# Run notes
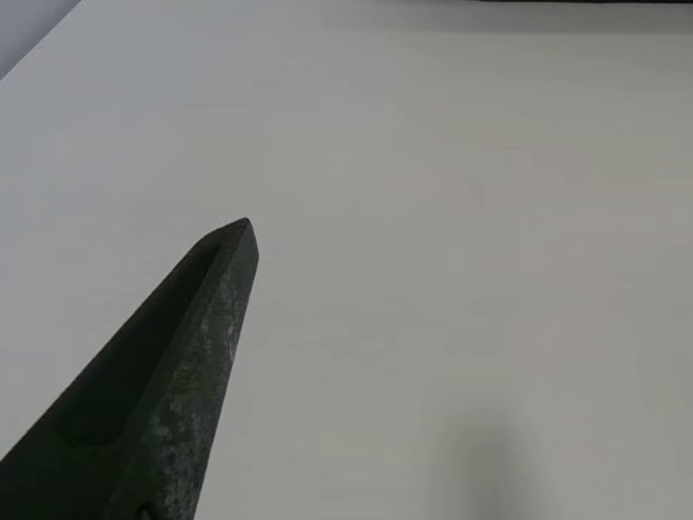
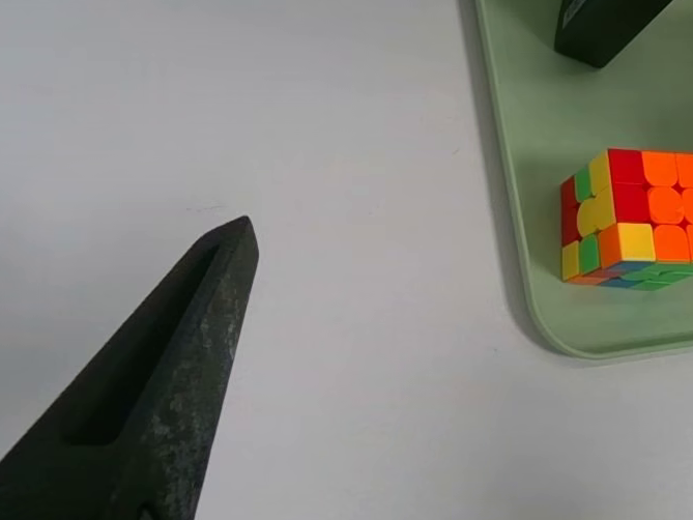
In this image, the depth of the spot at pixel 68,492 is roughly 7.1 cm.
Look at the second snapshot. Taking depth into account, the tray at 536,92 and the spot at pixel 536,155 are 3.9 cm apart.
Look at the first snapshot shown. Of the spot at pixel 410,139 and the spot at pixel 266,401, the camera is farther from the spot at pixel 410,139.
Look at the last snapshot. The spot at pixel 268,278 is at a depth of 32.1 cm.
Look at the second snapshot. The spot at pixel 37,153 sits 32.4 cm from the camera.
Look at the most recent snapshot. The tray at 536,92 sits 36.2 cm from the camera.
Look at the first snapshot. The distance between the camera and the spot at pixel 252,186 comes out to 30.6 cm.
